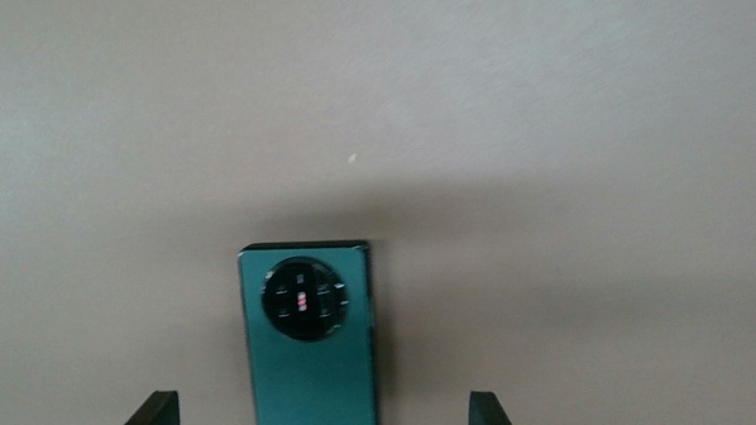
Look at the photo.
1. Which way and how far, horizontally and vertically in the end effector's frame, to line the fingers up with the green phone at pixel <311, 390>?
left by 1.4 centimetres / down by 4.1 centimetres
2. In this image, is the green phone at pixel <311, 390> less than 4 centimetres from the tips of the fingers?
no
